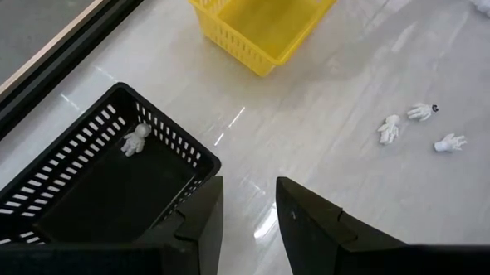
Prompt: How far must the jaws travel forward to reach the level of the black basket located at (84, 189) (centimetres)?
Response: approximately 12.0 centimetres

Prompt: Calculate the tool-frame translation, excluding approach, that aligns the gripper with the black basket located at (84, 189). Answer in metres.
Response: left 0.142 metres, down 0.070 metres

